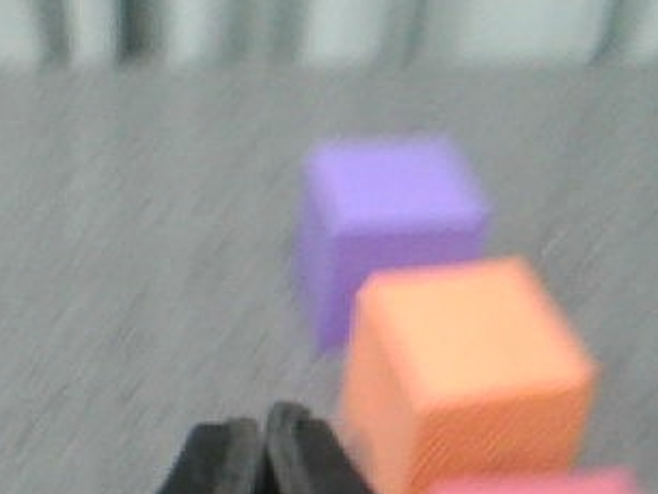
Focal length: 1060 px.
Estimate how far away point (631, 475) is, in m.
0.384
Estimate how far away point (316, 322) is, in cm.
43.7
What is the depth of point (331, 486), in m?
0.101
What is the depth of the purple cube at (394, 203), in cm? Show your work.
True size ~ 8.5 cm
Endpoints: (295, 268), (463, 158)
Apparent size = sqrt((463 - 295)**2 + (268 - 158)**2) = 201 px
Distance = focal length * true size / apparent size = 1060 * 8.5 / 201 = 44.8 cm
